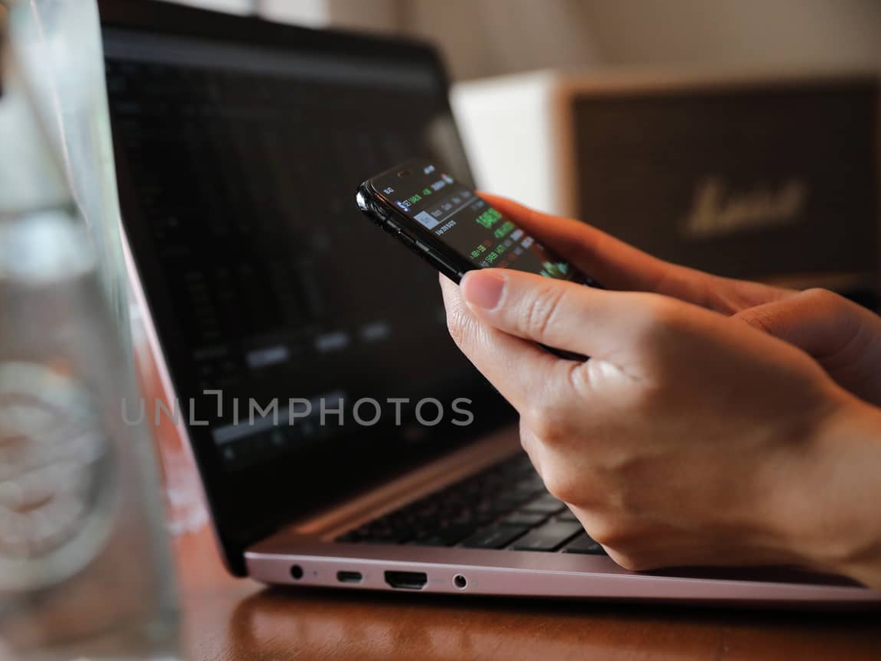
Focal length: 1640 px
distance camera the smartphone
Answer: 67.5 centimeters
